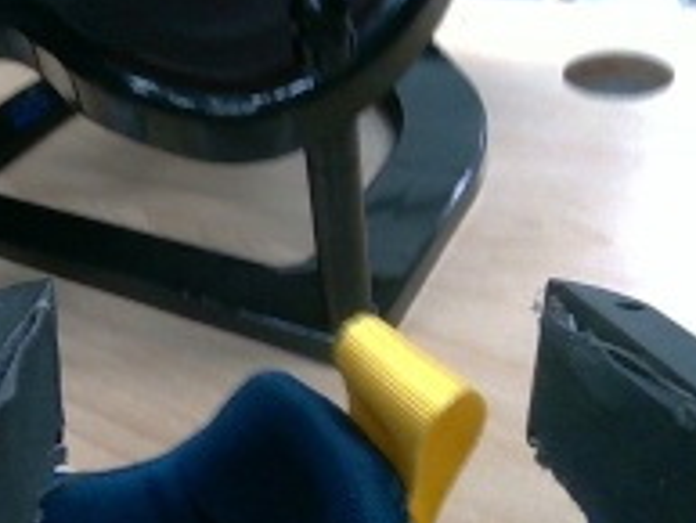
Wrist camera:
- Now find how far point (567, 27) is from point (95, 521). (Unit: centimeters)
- About 39.9 cm.
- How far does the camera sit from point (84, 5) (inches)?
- That's 9.7 in.
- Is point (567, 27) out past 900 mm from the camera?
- no
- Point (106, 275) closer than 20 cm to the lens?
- no
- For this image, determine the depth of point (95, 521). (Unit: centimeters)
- Point (95, 521) sits about 14.1 cm away.
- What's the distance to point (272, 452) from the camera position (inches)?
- The camera is 4.9 in from point (272, 452).
